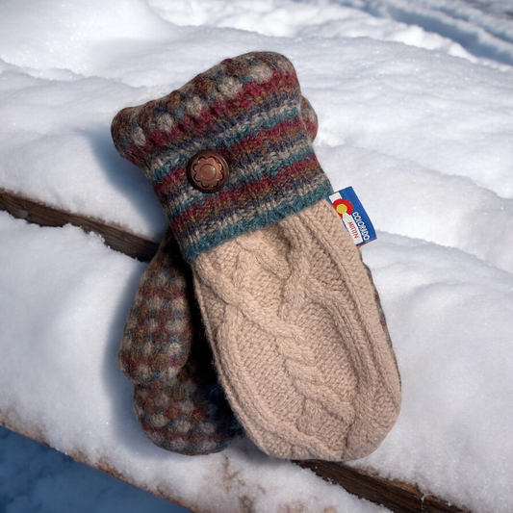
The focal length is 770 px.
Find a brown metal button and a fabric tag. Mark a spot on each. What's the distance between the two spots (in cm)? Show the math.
Brown metal button: pixel (208, 171), depth ~ 47.6 cm
Fabric tag: pixel (353, 216), depth ~ 54.4 cm
Difference in the image plane ~ 10.1 cm
Depth difference = 54.4 - 47.6 = 6.8 cm
Straight-line distance = sqrt(difference in the image plane**2 + depth difference**2) = sqrt(10.1**2 + 6.8**2) = 12.2 cm
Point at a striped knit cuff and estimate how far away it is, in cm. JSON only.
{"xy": [241, 137], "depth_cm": 47.3}
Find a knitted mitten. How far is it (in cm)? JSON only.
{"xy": [268, 261], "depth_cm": 49.0}
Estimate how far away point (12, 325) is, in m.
0.602
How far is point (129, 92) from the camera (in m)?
0.724
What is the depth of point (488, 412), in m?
0.522
